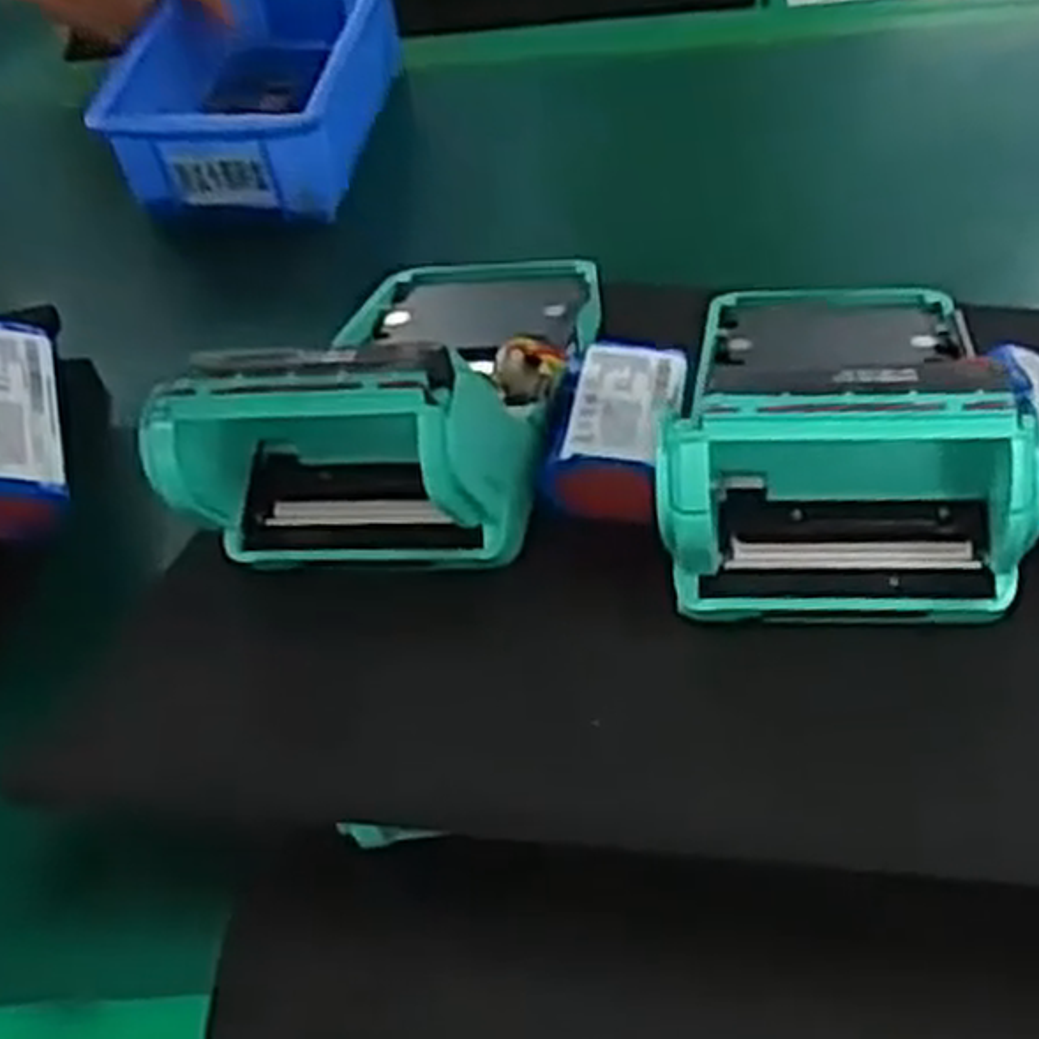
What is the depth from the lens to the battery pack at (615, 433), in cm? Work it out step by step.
Edge pixels: (634, 346), (592, 520)
Real size parallel to the image plane ~ 4.9 cm
Size in the image = sqrt((634 - 592)**2 + (520 - 346)**2) = 179 px
Focal length ~ 1380 px
Distance = focal length * real size / size in the image = 1380 * 4.9 / 179 = 37.8 cm
